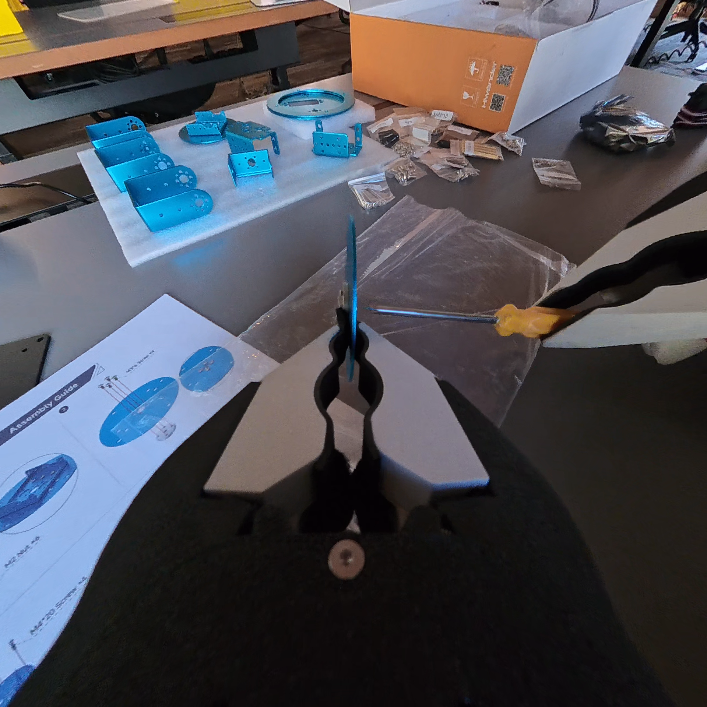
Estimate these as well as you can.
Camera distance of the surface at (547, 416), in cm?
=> 17.6 cm
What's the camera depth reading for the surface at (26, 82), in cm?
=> 77.8 cm
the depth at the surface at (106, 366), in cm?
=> 20.6 cm
